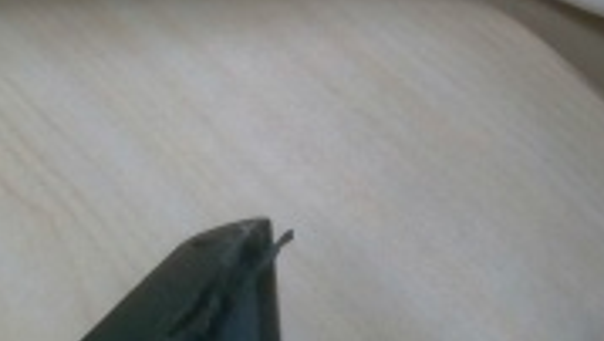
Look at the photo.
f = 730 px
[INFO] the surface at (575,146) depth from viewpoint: 0.138 m
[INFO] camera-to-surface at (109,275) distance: 0.134 m
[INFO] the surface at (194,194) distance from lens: 0.139 m
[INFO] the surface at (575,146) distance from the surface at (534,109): 0.011 m
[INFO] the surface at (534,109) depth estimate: 0.142 m
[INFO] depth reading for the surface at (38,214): 0.139 m
